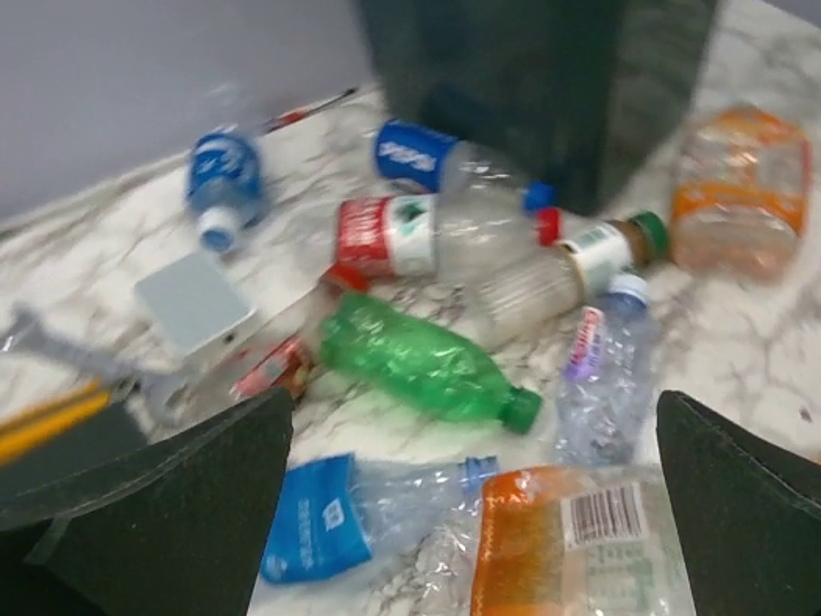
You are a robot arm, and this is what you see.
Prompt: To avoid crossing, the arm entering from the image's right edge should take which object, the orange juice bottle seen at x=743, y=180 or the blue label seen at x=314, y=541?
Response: The orange juice bottle.

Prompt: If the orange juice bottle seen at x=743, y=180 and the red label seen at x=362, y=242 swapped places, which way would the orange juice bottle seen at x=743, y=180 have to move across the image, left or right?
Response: Left.

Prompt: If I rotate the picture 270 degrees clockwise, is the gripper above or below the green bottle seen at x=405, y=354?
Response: Above.

